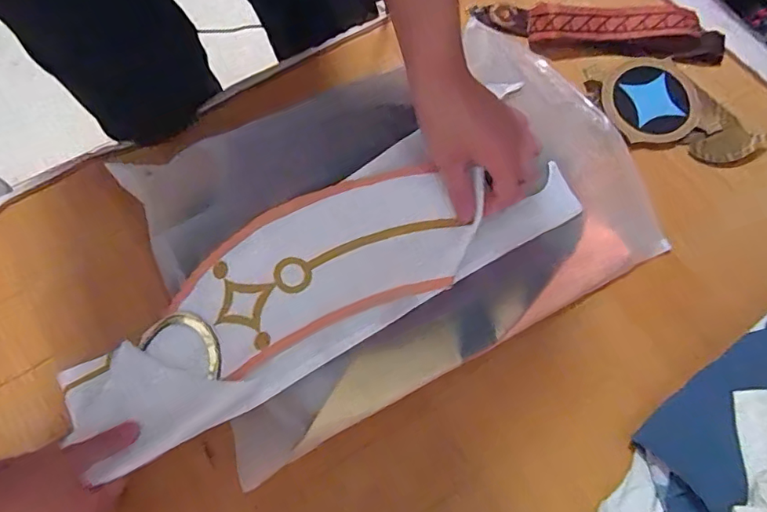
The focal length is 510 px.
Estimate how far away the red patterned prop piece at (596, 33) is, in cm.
62.2
